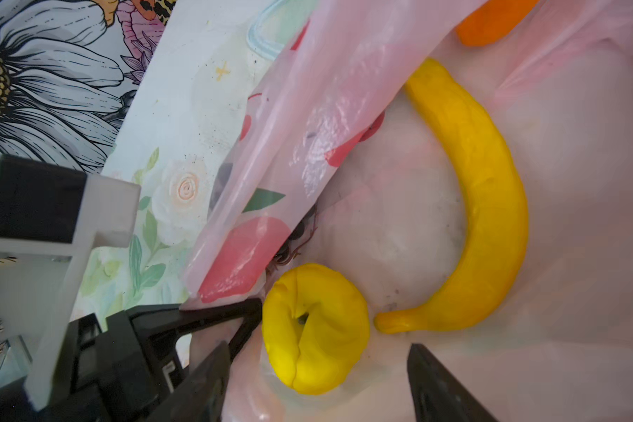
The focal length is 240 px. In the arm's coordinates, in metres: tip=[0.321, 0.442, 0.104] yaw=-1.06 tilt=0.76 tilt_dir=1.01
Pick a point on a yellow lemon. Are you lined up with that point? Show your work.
Yellow lemon: pixel (313, 328)
Going straight down, the gripper lands at: (348, 330)
Offset right in the image ≈ -0.019 m
Offset up in the image ≈ 0.000 m
Image right, in the arm's axes = (cos(yaw), sin(yaw)) = (cos(-1.06), sin(-1.06)) = (0.489, -0.872)
Image up, in the arm's axes = (-sin(yaw), cos(yaw)) = (0.872, 0.489)
Move = offset right × image right + offset up × image up = -0.019 × (0.489, -0.872) + 0.000 × (0.872, 0.489) = (-0.009, 0.017) m
New position = tip + move = (0.321, 0.442) + (-0.009, 0.017) = (0.312, 0.459) m
Length of the move = √((-0.009)² + 0.017²) = 0.019 m
Lined up (within 0.02 m)? 0.019 < 0.02, so yes
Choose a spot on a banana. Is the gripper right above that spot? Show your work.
Banana: pixel (478, 204)
Going straight down, the gripper lands at: (348, 330)
Offset right in the image ≈ 0.072 m
Offset up in the image ≈ 0.065 m
Image right, in the arm's axes = (cos(yaw), sin(yaw)) = (cos(-1.06), sin(-1.06)) = (0.489, -0.872)
Image up, in the arm's axes = (-sin(yaw), cos(yaw)) = (0.872, 0.489)
Move = offset right × image right + offset up × image up = 0.072 × (0.489, -0.872) + 0.065 × (0.872, 0.489) = (0.092, -0.031) m
New position = tip + move = (0.321, 0.442) + (0.092, -0.031) = (0.413, 0.411) m
Length of the move = √(0.092² + (-0.031)²) = 0.097 m
Lined up (within 0.02 m)? 0.097 ≥ 0.02, so no
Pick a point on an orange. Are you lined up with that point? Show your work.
Orange: pixel (493, 20)
Going straight down, the gripper lands at: (348, 330)
Offset right in the image ≈ 0.090 m
Offset up in the image ≈ 0.172 m
Image right, in the arm's axes = (cos(yaw), sin(yaw)) = (cos(-1.06), sin(-1.06)) = (0.489, -0.872)
Image up, in the arm's axes = (-sin(yaw), cos(yaw)) = (0.872, 0.489)
Move = offset right × image right + offset up × image up = 0.090 × (0.489, -0.872) + 0.172 × (0.872, 0.489) = (0.194, 0.006) m
New position = tip + move = (0.321, 0.442) + (0.194, 0.006) = (0.515, 0.448) m
Length of the move = √(0.194² + 0.006²) = 0.194 m
Lined up (within 0.02 m)? 0.194 ≥ 0.02, so no
